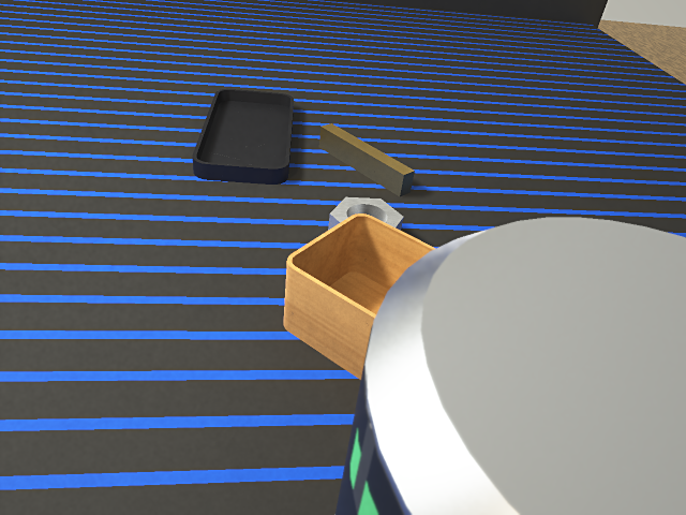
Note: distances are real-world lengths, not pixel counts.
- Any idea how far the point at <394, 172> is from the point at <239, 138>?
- 10.6 centimeters
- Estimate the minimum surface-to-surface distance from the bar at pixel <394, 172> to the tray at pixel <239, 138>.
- 1.8 centimeters
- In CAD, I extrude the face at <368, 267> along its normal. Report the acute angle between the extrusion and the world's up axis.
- 90 deg
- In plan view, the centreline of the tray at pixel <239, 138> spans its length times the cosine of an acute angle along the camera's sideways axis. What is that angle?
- 88 deg
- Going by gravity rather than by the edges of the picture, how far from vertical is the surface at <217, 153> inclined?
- 90 deg
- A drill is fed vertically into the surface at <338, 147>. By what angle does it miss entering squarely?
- 90 deg
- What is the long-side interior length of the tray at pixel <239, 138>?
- 10.8 centimeters
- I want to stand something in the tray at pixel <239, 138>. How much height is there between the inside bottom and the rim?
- 0.8 centimeters
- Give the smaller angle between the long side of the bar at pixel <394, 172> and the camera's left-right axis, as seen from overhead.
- 48 deg
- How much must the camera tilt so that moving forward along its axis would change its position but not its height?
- 37 deg
